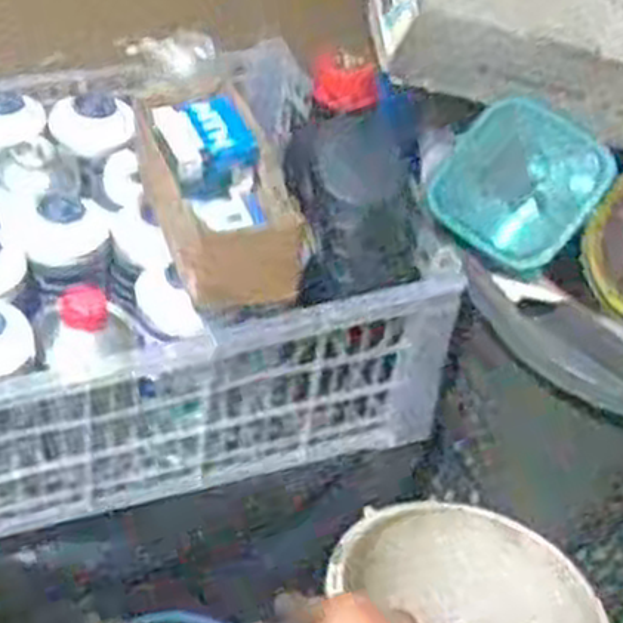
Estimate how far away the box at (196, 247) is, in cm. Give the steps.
Edge pixels: (149, 97), (237, 313)
Actual size ≈ 14.3 cm
Size in the image = sqrt((237 - 149)^2 + (313 - 97)^2) = 233 px
Focal length ≈ 1160 px
Depth = focal length * actual size / size in the image = 1160 * 14.3 / 233 = 71.2 cm
